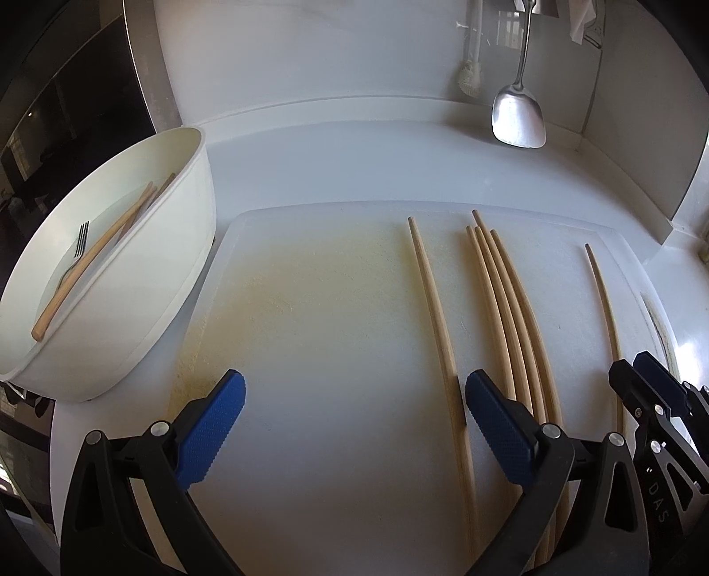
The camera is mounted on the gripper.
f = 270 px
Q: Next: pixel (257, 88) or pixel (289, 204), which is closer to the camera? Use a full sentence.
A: Out of pixel (257, 88) and pixel (289, 204), closest to the camera is pixel (289, 204).
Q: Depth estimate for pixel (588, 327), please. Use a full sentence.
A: The distance from the camera to pixel (588, 327) is 0.126 m.
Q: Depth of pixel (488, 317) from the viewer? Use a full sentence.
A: From where the picture was taken, pixel (488, 317) is about 0.133 m away.
